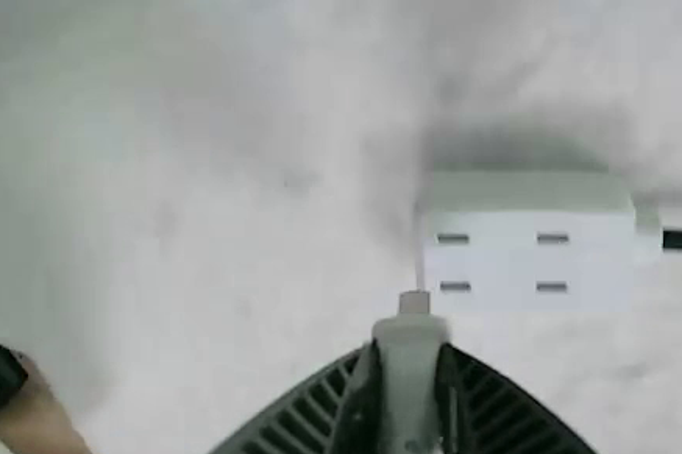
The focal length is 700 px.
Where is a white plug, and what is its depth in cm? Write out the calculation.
Position in the image: (512, 241)
Endpoints: (420, 241), (659, 241)
Size in the image = 659 - 420 = 239 px
Physical size ≈ 6.0 cm
Distance = focal length × physical size / size in the image = 700 × 6.0 / 239 = 17.6 cm
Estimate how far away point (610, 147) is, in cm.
17.4
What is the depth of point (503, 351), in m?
0.201
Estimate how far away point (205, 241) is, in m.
0.192
